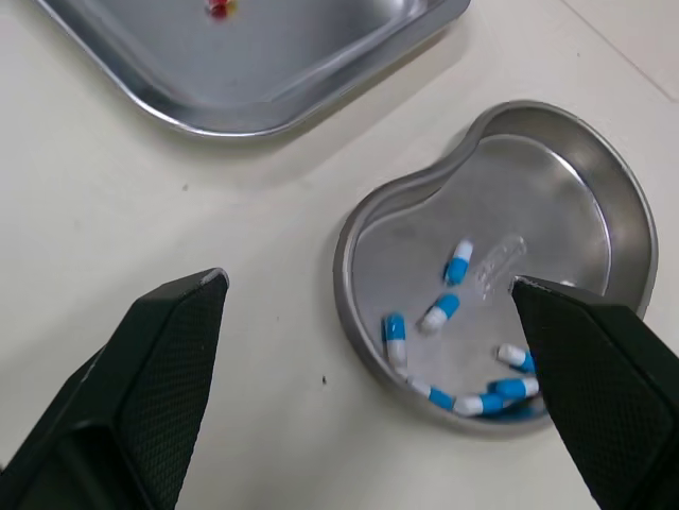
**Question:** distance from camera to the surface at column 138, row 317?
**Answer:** 7.0cm

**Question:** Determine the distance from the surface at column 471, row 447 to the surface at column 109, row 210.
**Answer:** 16.8cm

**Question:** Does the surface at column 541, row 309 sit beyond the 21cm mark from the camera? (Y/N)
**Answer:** N

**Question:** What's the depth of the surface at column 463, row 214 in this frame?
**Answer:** 20.0cm

